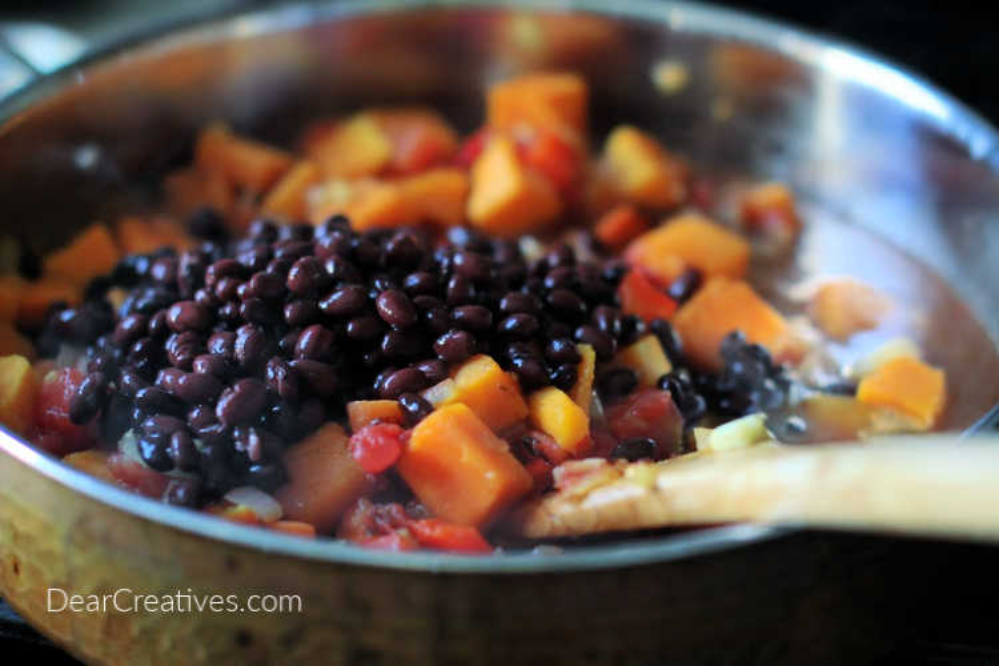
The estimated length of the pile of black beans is 140 mm.
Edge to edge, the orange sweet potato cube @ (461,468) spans 23 mm.
